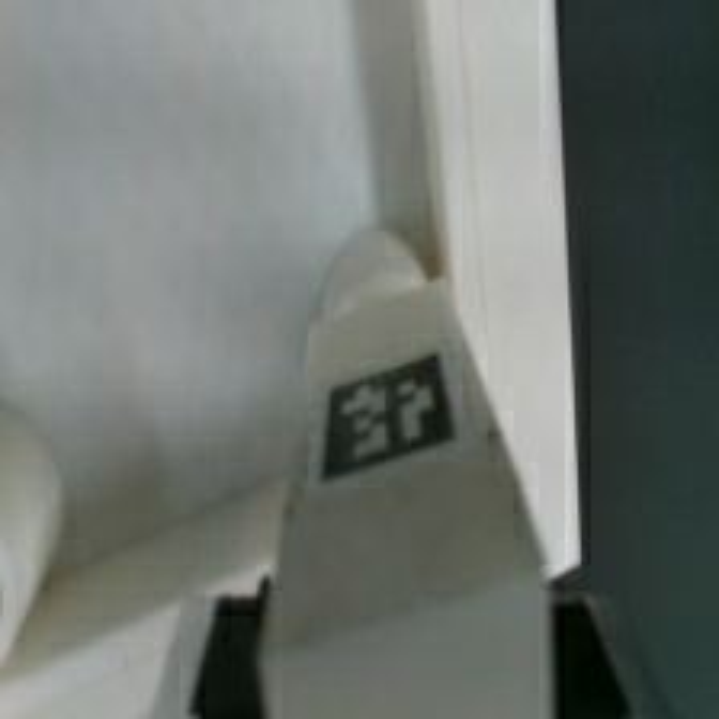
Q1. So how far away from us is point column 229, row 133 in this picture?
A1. 13.6 centimeters

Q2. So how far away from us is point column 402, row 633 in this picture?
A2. 6.3 centimeters

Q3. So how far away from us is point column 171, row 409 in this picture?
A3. 15.0 centimeters

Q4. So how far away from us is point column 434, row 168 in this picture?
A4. 12.6 centimeters

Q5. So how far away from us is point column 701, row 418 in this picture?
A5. 17.0 centimeters

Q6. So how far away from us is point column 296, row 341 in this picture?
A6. 14.9 centimeters

